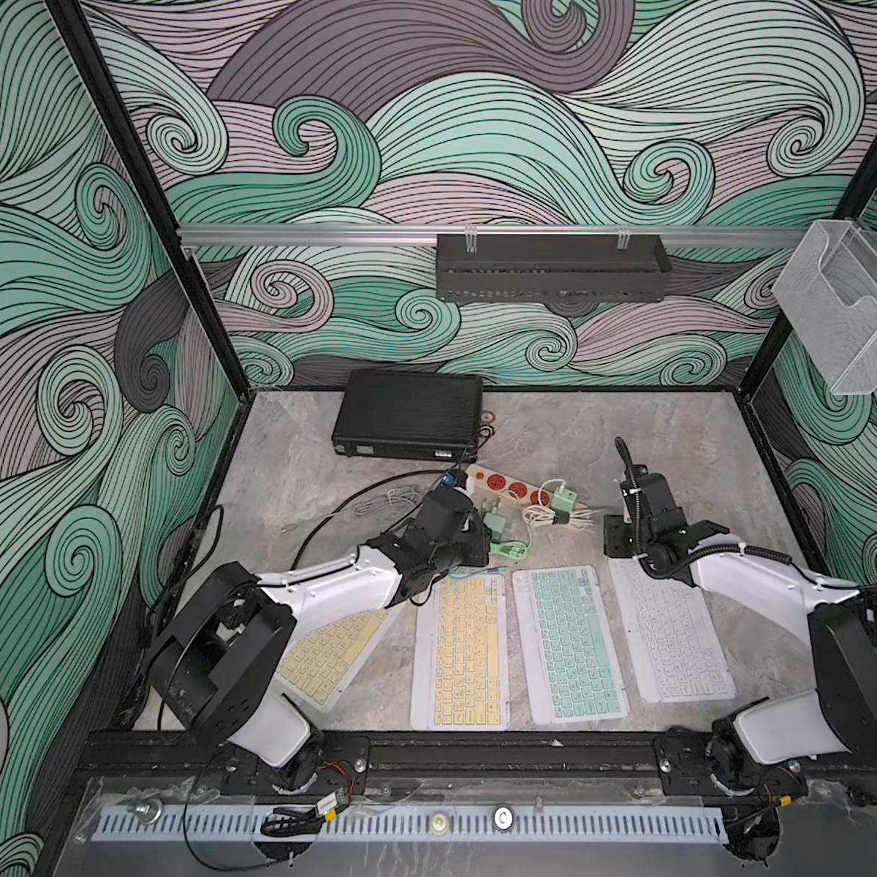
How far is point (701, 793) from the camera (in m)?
0.728
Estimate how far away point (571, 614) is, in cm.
89.4
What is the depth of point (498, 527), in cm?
97.4
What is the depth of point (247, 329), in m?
1.163
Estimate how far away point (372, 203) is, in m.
0.947
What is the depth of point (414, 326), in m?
1.160
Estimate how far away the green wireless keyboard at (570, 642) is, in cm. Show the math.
Real size ≈ 14.8 cm
Endpoints: (526, 649), (615, 636)
Size in pixels = sqrt((615 - 526)^2 + (649 - 636)^2) = 90 px
Focal length ≈ 530 px
Depth = focal length * real size / size in pixels = 530 * 14.8 / 90 = 87.2 cm
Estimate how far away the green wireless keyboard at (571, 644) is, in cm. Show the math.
Real size ≈ 24.3 cm
Endpoints: (559, 566), (583, 723)
Size in pixels = sqrt((583 - 559)^2 + (723 - 566)^2) = 159 px
Depth = focal length * real size / size in pixels = 530 * 24.3 / 159 = 81.0 cm
